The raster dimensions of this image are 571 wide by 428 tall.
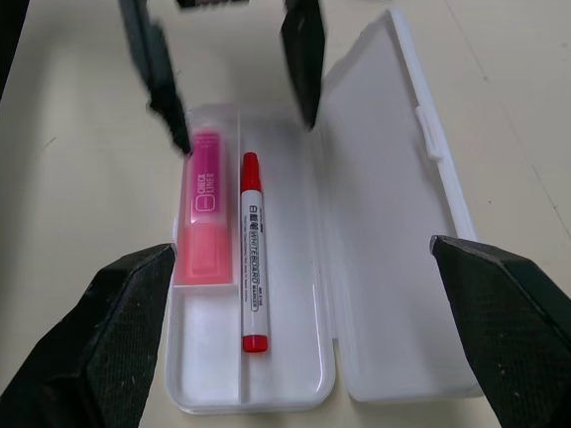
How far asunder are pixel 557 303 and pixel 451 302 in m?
0.030

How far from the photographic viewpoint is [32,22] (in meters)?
0.323

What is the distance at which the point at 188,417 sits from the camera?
192 millimetres

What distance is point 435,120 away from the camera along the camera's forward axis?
0.542 ft

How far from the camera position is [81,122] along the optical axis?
0.274m

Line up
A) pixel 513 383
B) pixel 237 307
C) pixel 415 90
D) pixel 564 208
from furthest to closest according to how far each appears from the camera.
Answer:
1. pixel 564 208
2. pixel 237 307
3. pixel 415 90
4. pixel 513 383

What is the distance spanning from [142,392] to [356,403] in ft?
0.507

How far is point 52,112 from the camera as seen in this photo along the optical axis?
0.912 ft

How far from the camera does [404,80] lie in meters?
0.187

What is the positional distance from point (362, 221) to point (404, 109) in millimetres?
61

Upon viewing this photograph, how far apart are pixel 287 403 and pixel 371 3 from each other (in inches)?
13.12

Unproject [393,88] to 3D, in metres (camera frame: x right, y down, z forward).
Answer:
(0.053, -0.062, 0.196)

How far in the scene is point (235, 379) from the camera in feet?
0.660

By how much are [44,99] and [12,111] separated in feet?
0.078

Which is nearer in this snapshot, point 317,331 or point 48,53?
point 317,331

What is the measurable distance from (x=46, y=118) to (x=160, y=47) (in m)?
0.173

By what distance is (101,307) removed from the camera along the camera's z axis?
0.066 meters

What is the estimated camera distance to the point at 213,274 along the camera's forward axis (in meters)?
0.215

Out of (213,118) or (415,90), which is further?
(213,118)

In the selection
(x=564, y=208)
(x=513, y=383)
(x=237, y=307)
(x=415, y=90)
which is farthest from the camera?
(x=564, y=208)

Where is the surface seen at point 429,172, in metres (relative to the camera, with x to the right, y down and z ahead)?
(0.060, -0.017, 0.165)

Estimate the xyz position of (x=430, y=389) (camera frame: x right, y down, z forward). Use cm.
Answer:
(5.5, 6.7, 15.2)

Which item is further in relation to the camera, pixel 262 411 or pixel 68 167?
pixel 68 167
